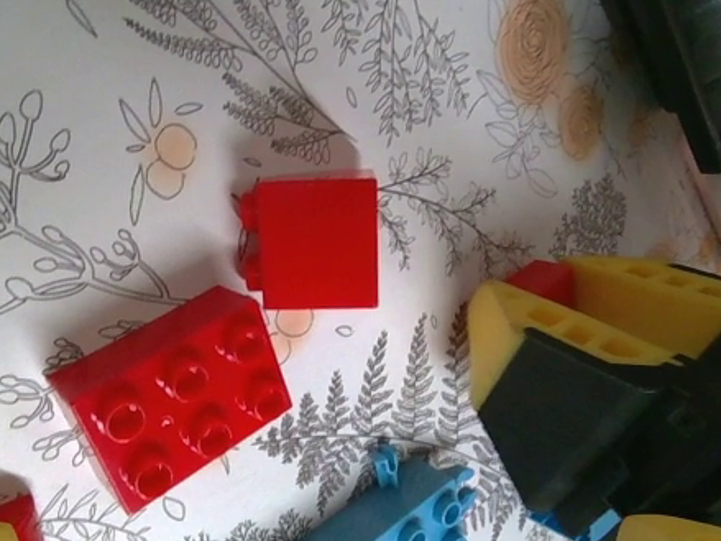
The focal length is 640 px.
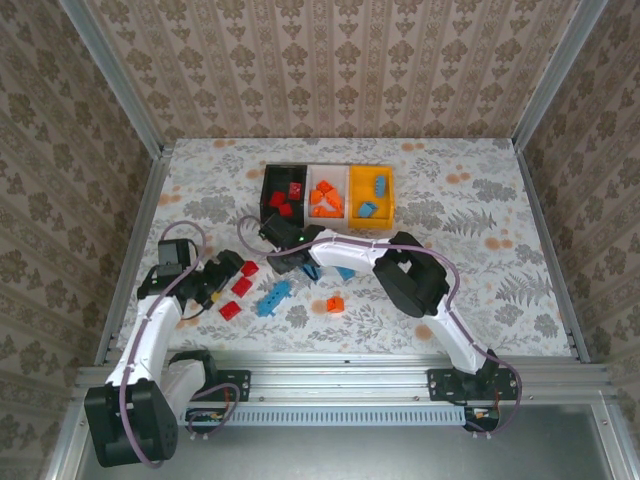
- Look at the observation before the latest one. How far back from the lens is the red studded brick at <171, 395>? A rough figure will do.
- 140 mm
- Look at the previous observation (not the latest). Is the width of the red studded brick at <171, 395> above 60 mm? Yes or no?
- no
